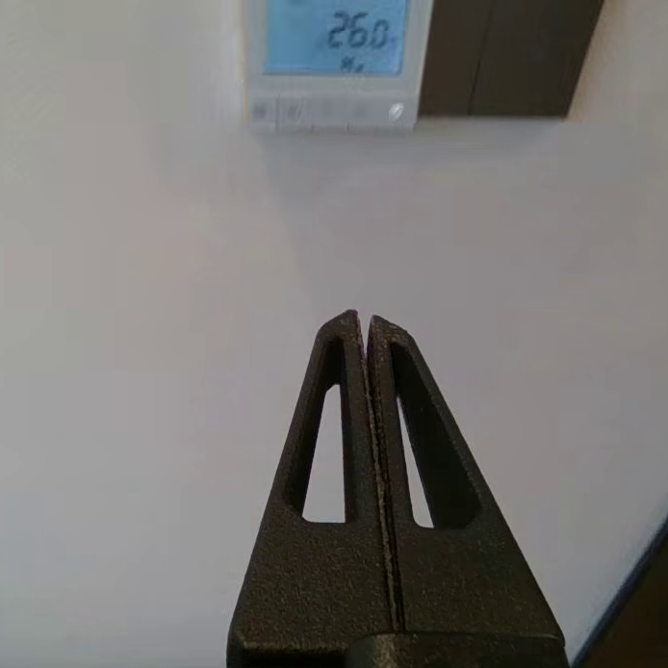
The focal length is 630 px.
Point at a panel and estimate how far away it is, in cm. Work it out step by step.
Location: (337, 64)
Endpoints: (244, 65), (423, 65)
Size in pixels = 423 − 244 = 179 px
Physical size ≈ 8.1 cm
Depth = focal length × physical size / size in pixels = 630 × 8.1 / 179 = 28.5 cm
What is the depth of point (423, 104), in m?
0.299
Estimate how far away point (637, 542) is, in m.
0.606
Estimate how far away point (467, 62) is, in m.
0.289
